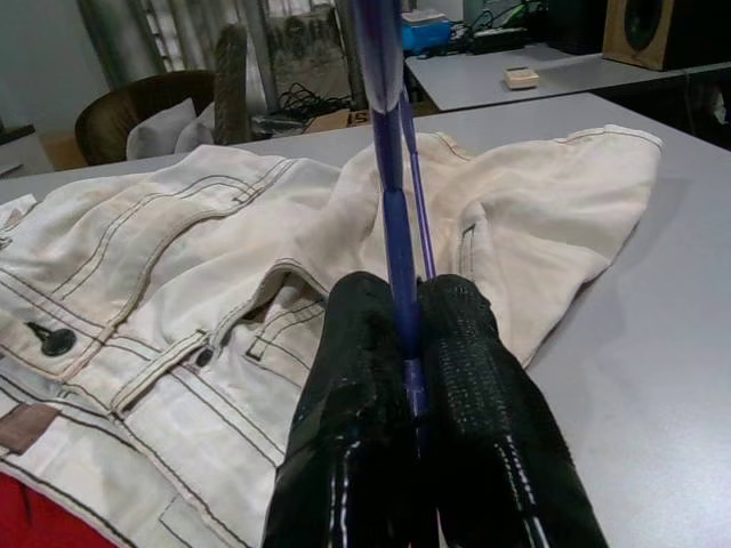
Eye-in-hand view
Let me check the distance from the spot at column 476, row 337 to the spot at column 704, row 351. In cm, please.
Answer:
19.5 centimetres.
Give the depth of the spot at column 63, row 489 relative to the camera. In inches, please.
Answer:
7.0 inches.
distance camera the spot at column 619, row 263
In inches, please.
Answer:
10.9 inches.
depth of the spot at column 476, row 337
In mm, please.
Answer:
70 millimetres.
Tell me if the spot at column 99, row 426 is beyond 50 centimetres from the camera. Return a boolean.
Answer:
False
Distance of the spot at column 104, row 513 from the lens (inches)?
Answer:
6.5 inches.
